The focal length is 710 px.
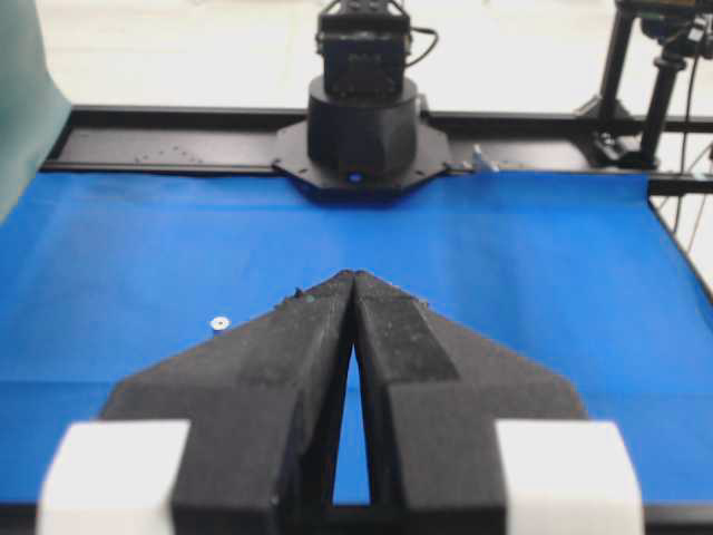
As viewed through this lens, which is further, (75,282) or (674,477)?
(75,282)

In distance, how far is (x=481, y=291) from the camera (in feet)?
1.508

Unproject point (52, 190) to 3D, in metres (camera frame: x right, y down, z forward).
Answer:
(-0.234, -0.059, 0.569)

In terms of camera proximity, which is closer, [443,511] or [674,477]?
[443,511]

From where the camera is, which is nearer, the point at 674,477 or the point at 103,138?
the point at 674,477

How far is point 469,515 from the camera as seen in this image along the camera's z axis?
6.2 centimetres

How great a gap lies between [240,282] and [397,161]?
18.0cm

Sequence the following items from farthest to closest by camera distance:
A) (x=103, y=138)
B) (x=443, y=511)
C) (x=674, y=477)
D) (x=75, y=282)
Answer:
(x=103, y=138) > (x=75, y=282) > (x=674, y=477) > (x=443, y=511)

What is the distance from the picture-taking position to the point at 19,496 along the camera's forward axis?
1.038ft

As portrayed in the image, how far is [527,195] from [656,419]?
25.0 cm

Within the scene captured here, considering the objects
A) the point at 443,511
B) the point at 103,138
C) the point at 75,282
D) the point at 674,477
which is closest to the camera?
the point at 443,511

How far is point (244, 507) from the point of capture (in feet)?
0.205

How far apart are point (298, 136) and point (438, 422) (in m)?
0.563

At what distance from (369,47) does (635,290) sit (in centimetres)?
25.1

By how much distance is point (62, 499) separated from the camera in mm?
63

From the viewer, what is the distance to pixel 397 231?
1.708 feet

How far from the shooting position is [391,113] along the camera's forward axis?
1.768 feet

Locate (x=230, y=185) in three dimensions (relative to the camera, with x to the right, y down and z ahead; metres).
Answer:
(-0.092, -0.063, 0.574)

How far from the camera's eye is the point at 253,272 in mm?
471

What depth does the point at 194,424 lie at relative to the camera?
7.1 cm

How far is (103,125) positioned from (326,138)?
24.3 cm

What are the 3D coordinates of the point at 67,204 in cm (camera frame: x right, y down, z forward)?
(-21.4, -4.5, 54.9)

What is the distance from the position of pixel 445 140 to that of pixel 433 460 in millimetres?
573
